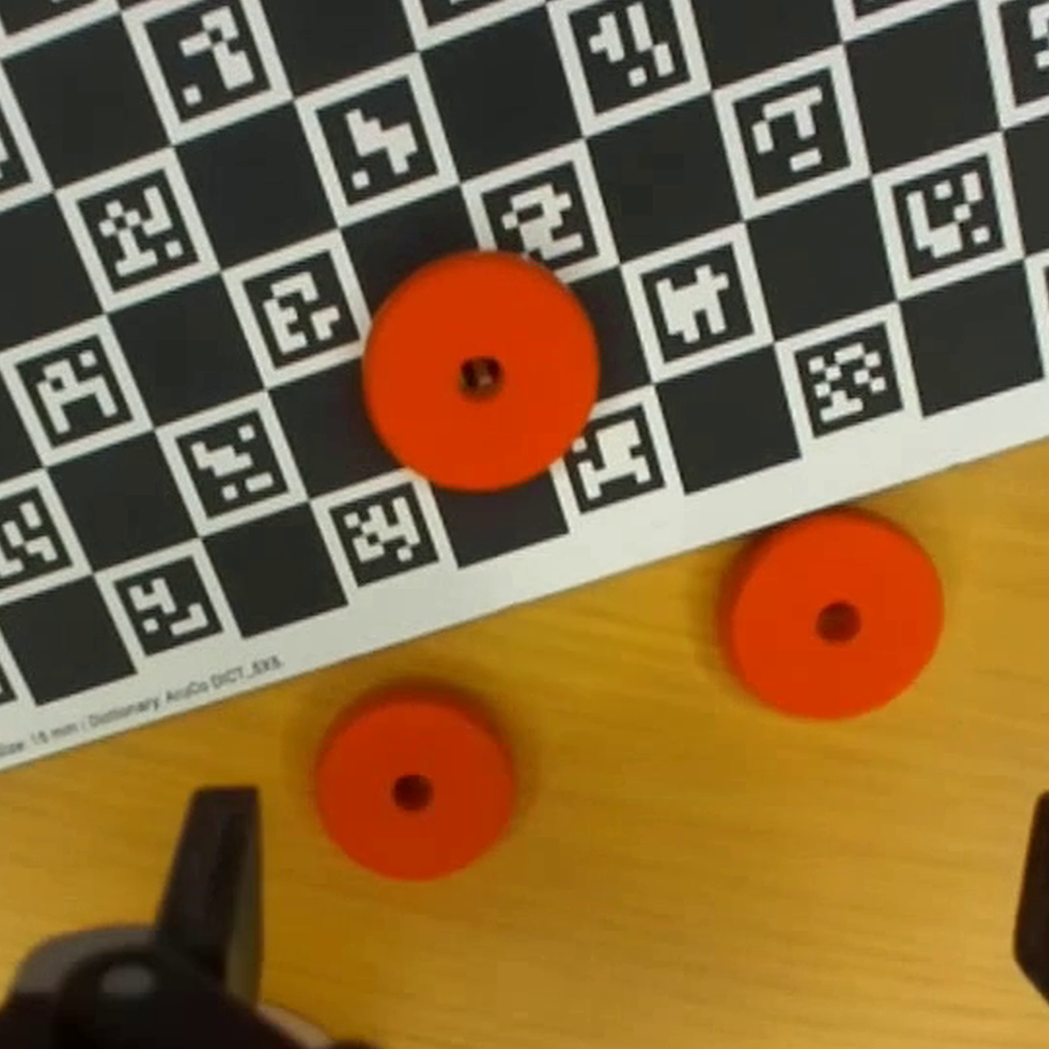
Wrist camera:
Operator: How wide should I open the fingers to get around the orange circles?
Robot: 3.7 cm
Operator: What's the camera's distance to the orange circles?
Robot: 25.8 cm
